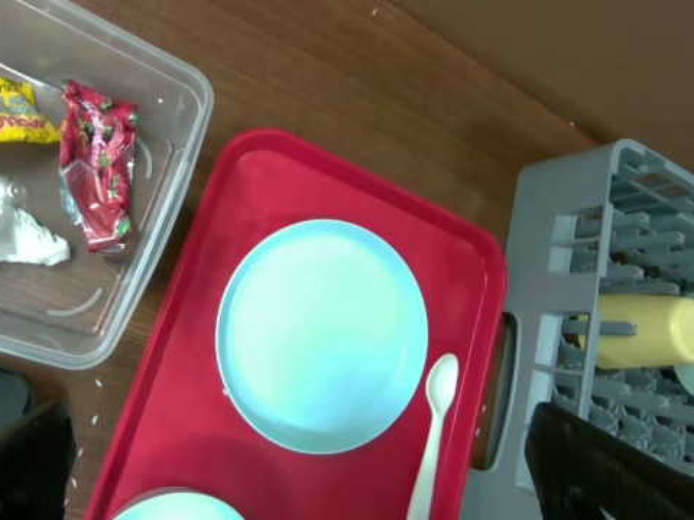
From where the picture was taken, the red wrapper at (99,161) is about 31 cm away.
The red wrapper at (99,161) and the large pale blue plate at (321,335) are 22 cm apart.
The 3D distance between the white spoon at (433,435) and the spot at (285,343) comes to 16 cm.
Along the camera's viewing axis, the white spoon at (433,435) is 42 cm out.
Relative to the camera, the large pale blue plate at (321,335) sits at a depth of 39 cm.
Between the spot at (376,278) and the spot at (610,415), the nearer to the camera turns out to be the spot at (376,278).
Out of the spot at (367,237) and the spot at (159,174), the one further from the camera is the spot at (367,237).
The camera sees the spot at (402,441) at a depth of 42 cm.
